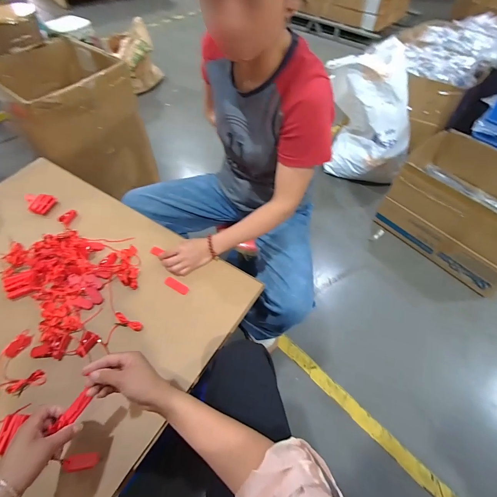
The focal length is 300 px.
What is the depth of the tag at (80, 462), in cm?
49.1
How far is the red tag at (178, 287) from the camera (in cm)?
68.7
